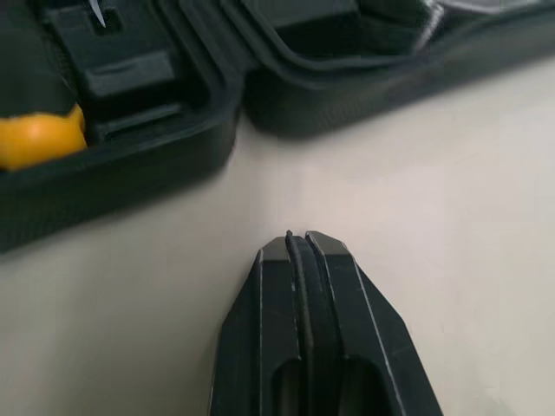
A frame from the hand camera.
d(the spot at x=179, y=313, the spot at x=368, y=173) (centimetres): 7.2
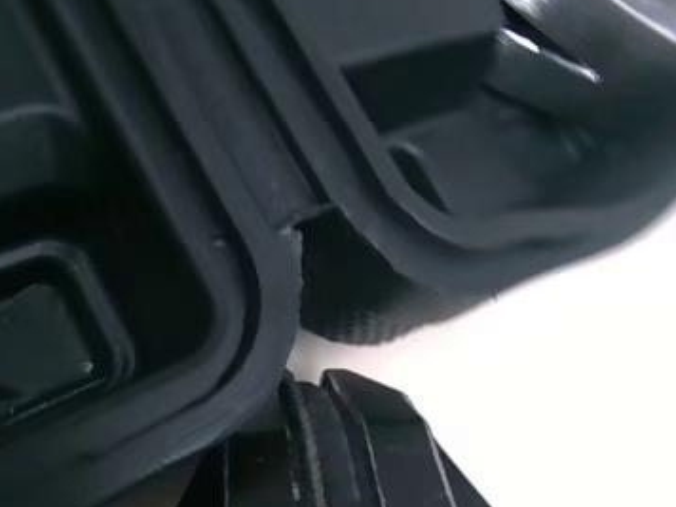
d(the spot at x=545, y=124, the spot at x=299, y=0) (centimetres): 4.9
